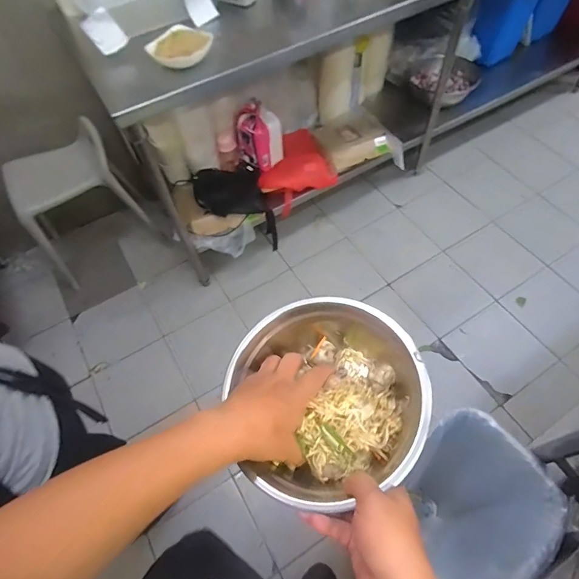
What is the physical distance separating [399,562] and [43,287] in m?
1.815

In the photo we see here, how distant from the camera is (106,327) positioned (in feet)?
5.346

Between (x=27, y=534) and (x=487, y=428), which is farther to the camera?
(x=487, y=428)

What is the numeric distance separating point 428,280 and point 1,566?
1678mm

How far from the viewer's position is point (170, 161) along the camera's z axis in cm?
168.9

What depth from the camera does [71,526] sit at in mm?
309

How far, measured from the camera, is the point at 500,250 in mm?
1810

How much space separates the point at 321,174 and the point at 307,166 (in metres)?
0.072

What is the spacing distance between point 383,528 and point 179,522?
3.800ft

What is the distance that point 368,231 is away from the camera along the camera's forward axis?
1872mm

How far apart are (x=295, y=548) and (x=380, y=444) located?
3.266 ft

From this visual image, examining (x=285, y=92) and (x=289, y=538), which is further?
(x=285, y=92)

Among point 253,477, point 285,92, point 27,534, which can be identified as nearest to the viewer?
point 27,534

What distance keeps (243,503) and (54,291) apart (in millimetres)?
1187

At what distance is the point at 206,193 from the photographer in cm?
145.1

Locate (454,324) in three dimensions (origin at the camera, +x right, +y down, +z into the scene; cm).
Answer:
(67.7, 14.3, 161.1)

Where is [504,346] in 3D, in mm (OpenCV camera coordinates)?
(846, 224, 1546)

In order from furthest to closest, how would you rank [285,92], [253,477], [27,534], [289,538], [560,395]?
[285,92]
[560,395]
[289,538]
[253,477]
[27,534]

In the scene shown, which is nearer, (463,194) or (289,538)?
(289,538)

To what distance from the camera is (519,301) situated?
1.627 meters

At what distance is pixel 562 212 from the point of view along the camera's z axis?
195.0 cm

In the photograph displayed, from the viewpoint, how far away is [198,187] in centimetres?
156.4

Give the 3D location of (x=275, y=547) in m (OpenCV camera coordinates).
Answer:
(-0.044, 0.802, 1.220)
